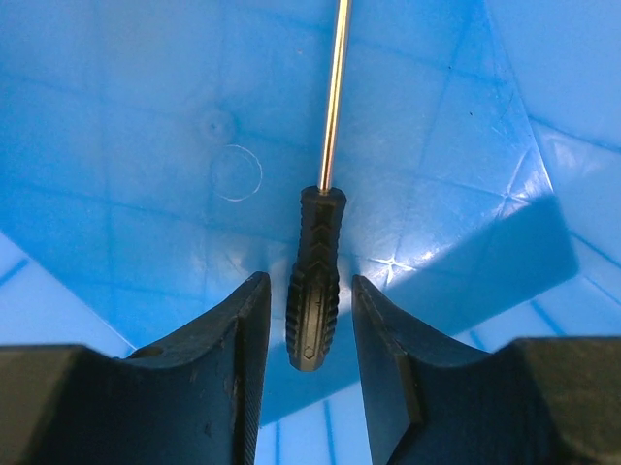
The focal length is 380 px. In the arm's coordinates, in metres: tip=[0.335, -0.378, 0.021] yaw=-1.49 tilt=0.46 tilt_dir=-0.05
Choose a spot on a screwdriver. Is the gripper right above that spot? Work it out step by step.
Screwdriver: at (313, 285)
Where the gripper would land: (309, 281)
Gap right in the picture ≈ 0.001 m
Gap up in the picture ≈ 0.007 m
Picture right, in the arm's axes = (cos(yaw), sin(yaw)) = (cos(-1.49), sin(-1.49)) = (0.081, -0.997)
Picture up, in the arm's axes = (-sin(yaw), cos(yaw)) = (0.997, 0.081)
Move = gap right × picture right + gap up × picture up = 0.001 × (0.081, -0.997) + 0.007 × (0.997, 0.081) = (0.007, 0.000) m
Target = tip + move = (0.335, -0.378) + (0.007, 0.000) = (0.342, -0.378) m
Distance to move = √(0.007² + 0.000²) = 0.007 m
Lined up (within 0.02 m)? 0.007 < 0.02, so yes
